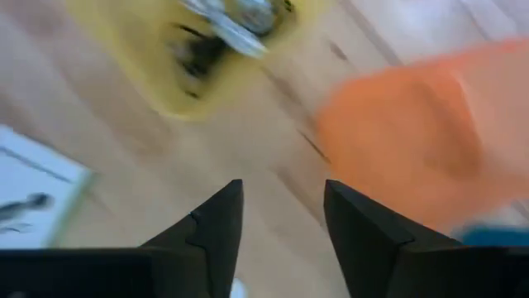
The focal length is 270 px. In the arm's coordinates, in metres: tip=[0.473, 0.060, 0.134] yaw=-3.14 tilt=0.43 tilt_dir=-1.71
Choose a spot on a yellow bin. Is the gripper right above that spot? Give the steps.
Yellow bin: pixel (127, 23)
Going straight down, the gripper lands at: (263, 179)
Gap right in the picture: about -0.128 m
Gap up in the picture: about 0.143 m
Picture right, in the arm's axes = (cos(yaw), sin(yaw)) = (cos(-3.14), sin(-3.14)) = (-1.000, -0.002)
Picture up, in the arm's axes = (-sin(yaw), cos(yaw)) = (0.002, -1.000)
Move = gap right * picture right + gap up * picture up = -0.128 * (-1.000, -0.002) + 0.143 * (0.002, -1.000) = (0.128, -0.143) m
New position = tip + move = (0.473, 0.060) + (0.128, -0.143) = (0.601, -0.083) m
Distance to move = sqrt(0.128^2 + (-0.143)^2) = 0.192 m
Lined up (within 0.02 m)? 0.192 >= 0.02, so no
